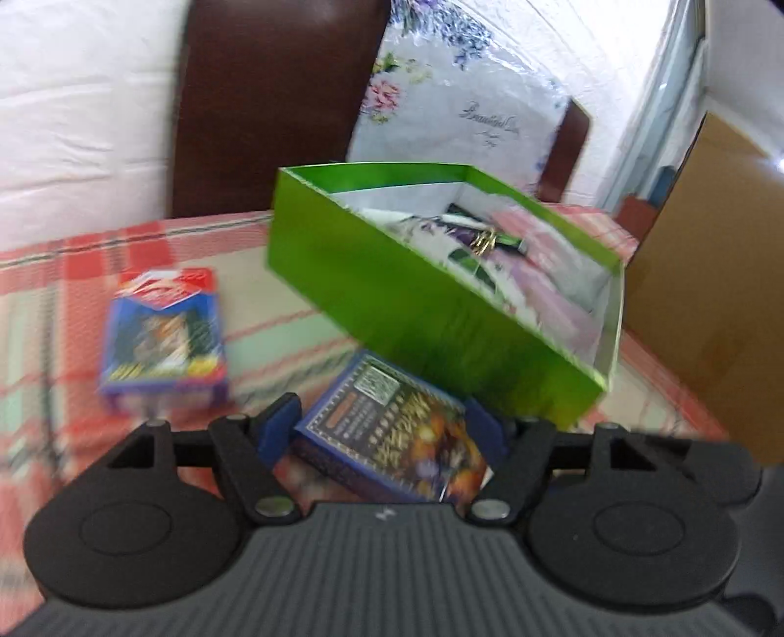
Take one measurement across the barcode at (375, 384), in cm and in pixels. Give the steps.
Real span ≈ 1.6 cm
Endpoints: (361, 375), (393, 395)
Span in the image = sqrt((393 - 361)^2 + (395 - 375)^2) = 38 px
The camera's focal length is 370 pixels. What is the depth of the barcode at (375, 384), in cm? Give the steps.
Depth = focal length * real span / span in the image = 370 * 1.6 / 38 = 15.6 cm
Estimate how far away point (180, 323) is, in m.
0.15
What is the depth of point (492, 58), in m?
0.36
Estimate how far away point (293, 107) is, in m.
0.27
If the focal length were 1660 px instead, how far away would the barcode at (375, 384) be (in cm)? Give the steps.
Depth = focal length * real span / span in the image = 1660 * 1.6 / 38 = 69.9 cm
